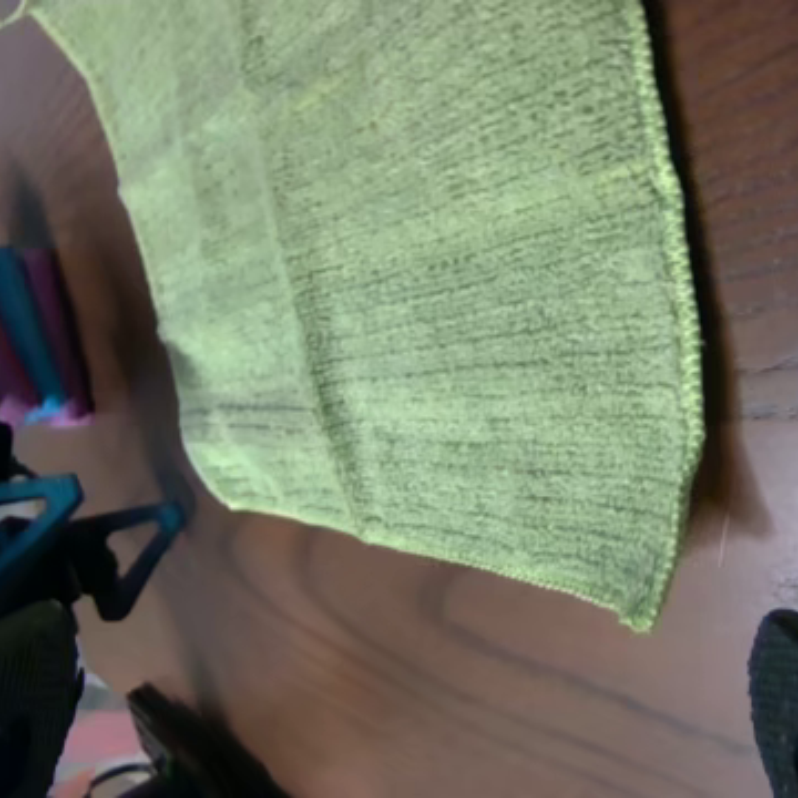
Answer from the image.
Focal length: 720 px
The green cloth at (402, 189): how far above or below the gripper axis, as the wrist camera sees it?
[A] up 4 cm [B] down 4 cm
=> [A]
